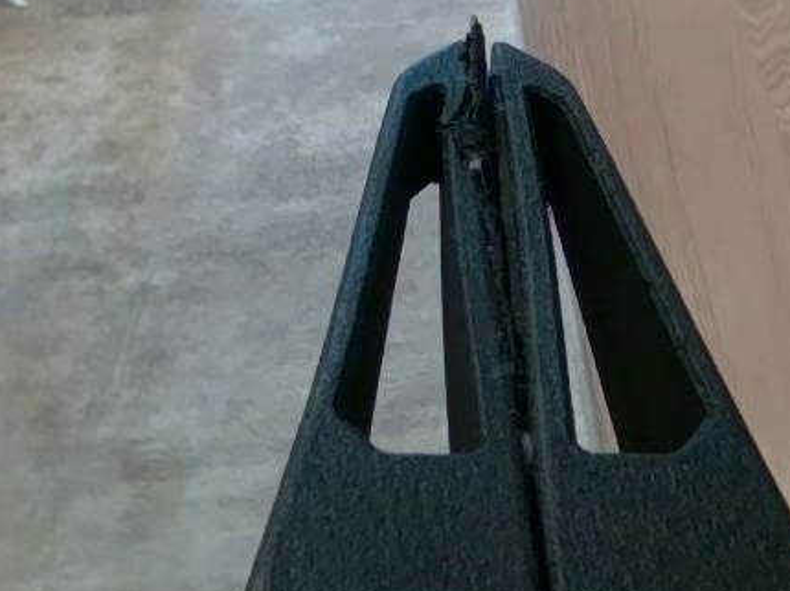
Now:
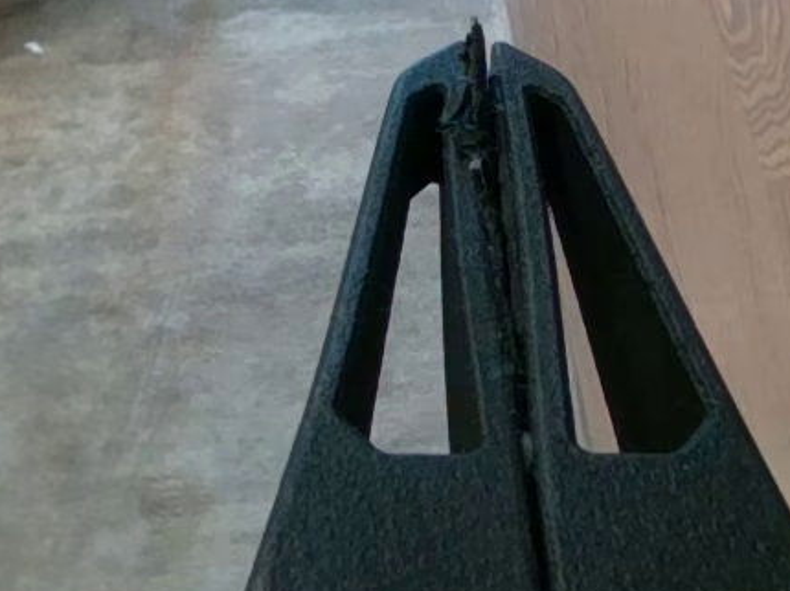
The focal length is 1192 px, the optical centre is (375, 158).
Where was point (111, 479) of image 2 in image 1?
[91, 442]
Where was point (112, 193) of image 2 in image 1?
[97, 148]
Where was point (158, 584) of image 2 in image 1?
[141, 551]
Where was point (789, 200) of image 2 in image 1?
out of view
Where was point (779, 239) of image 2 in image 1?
out of view
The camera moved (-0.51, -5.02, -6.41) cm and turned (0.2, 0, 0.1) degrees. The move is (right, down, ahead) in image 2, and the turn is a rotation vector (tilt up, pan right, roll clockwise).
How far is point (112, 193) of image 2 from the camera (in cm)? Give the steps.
In image 1: (97, 148)
Lens distortion: small
With the camera's turn undone = (97, 148) rotated by (-0.2, 0, -0.1) degrees = (97, 153)
Parallax in y = 153 − 193 = -40 px
Pixels from centre = 153 − 158 = -5 px
Depth = (focal length × move down − pixels from centre × move ahead) / parallax = (1192 × (-5.02) − (-5) × (-6.41)) / (-40) = (-5983.84 − 32.05) / (-40) = -6015.89 / (-40) = 150.4 cm
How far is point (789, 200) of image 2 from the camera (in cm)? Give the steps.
In image 1: out of view, so can't triangulate
Estimated depth ≈ 139.1 cm
